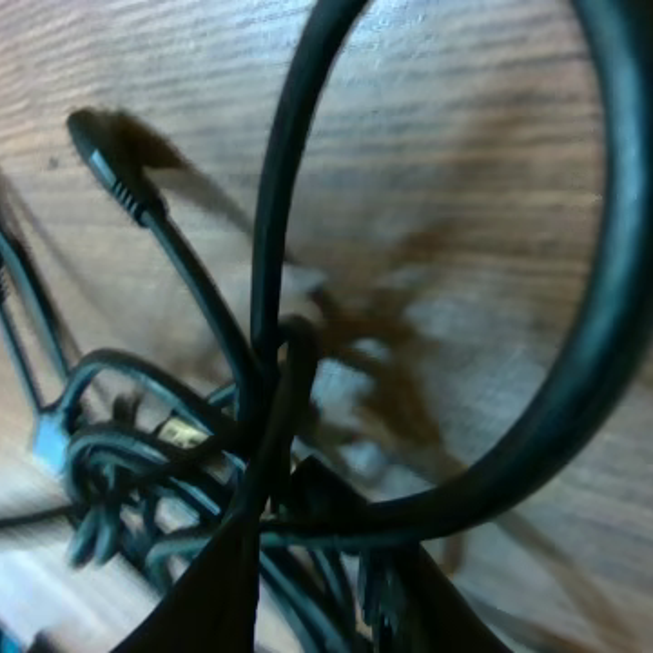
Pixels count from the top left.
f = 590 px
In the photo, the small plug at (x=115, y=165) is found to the left of the gripper.
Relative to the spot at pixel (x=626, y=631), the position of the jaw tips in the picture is higher.
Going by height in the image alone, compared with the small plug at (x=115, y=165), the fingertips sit lower.
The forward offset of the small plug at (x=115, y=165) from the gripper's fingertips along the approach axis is 3 inches.
